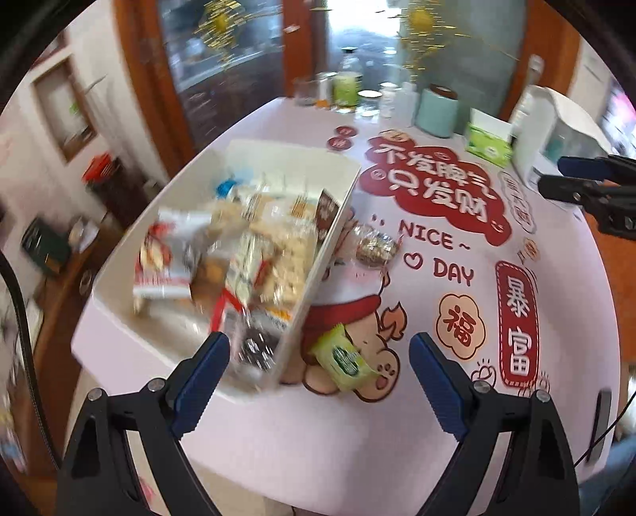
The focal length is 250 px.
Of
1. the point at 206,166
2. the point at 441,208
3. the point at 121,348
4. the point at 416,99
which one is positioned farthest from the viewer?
the point at 416,99

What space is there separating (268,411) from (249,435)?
37 millimetres

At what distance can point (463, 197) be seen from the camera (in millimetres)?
399

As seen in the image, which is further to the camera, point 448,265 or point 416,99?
point 416,99

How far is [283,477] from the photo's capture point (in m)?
0.183

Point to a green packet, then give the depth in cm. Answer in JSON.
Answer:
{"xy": [343, 357], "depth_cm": 24.0}

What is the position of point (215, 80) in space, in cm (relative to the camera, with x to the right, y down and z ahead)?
(-64.1, -120.2, 111.1)

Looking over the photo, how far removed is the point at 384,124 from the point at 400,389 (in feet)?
1.992

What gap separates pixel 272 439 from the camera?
207 mm

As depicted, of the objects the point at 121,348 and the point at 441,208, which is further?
the point at 441,208

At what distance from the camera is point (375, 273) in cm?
31.1

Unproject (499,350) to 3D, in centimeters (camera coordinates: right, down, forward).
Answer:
(24.6, 11.0, 24.7)

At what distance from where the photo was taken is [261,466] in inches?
7.45

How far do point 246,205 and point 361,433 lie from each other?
0.311m

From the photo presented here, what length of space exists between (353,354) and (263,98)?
211.8cm

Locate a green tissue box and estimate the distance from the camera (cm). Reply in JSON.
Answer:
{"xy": [489, 139], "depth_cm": 44.7}

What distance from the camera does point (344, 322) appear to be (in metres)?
0.277

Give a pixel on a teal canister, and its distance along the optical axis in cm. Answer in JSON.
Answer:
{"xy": [437, 106], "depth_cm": 45.9}

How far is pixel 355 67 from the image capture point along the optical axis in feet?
1.569

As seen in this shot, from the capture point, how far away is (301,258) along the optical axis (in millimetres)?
255

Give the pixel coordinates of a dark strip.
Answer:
(600, 424)

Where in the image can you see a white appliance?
(557, 130)

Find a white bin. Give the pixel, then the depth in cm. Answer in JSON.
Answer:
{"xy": [127, 329], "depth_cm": 17.9}
